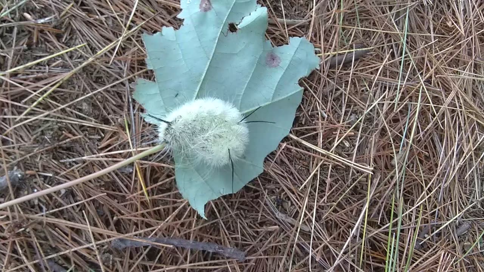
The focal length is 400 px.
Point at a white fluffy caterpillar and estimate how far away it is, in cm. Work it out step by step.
Location: (206, 132)
Edge pixels: (159, 126), (248, 137)
Apparent size = √((248 − 159)² + (137 − 126)²) = 90 px
Actual size ≈ 4.0 cm
Distance from the camera = focal length × actual size / apparent size = 400 × 4.0 / 90 = 17.8 cm
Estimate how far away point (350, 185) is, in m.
0.203
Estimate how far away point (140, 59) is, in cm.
19.0
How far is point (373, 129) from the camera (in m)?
0.205
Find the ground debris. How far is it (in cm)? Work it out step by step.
Location: (180, 244)
Edge pixels: (112, 241), (244, 252)
Apparent size = √((244 − 112)² + (252 − 241)²) = 132 px
Actual size ≈ 6.1 cm
Distance from the camera = focal length × actual size / apparent size = 400 × 6.1 / 132 = 18.5 cm
